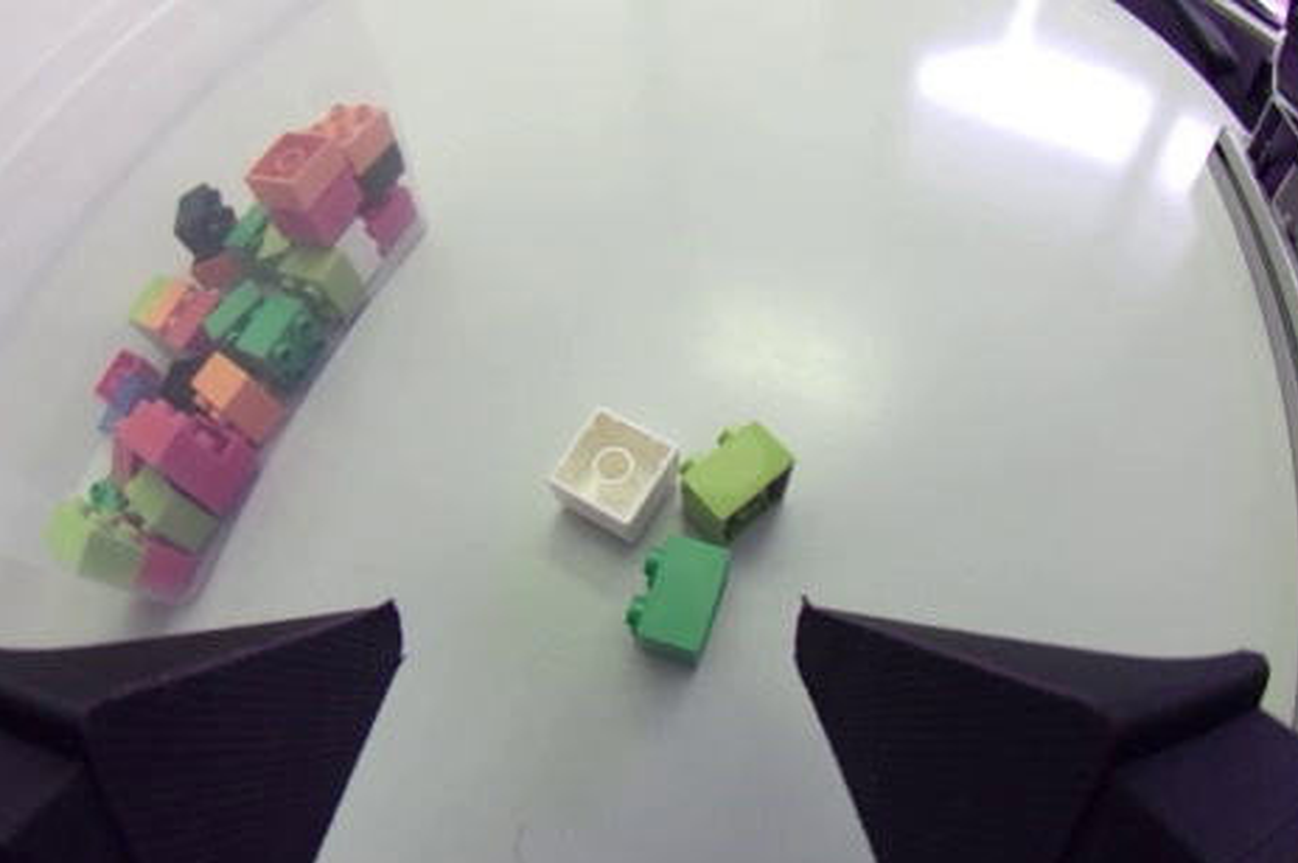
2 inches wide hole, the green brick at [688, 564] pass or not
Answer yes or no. Yes
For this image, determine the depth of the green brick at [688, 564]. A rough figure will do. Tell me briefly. 7 inches from the camera.
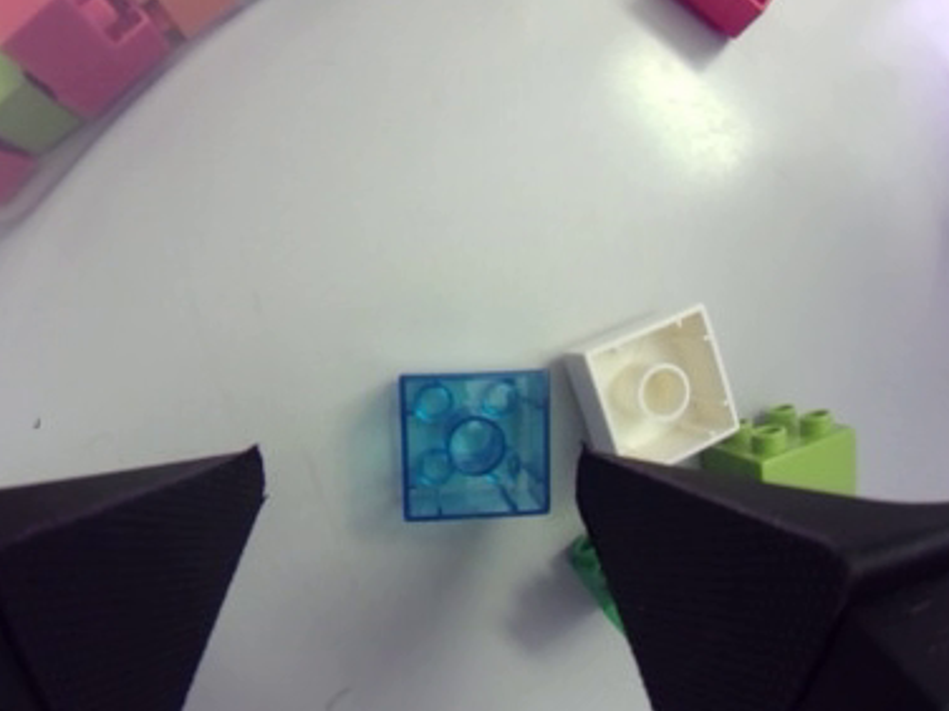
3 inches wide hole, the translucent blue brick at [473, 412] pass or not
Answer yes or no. Yes
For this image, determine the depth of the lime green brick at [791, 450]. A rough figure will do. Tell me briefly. 4 inches from the camera.
